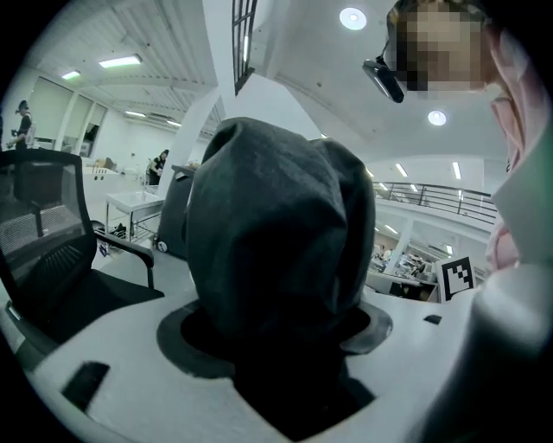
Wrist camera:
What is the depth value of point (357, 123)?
approx. 478.9 centimeters
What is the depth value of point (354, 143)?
approx. 615.8 centimeters
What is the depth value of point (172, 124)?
approx. 322.1 centimeters
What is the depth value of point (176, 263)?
approx. 122.4 centimeters
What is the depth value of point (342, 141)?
approx. 655.4 centimeters
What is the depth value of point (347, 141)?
approx. 632.7 centimeters
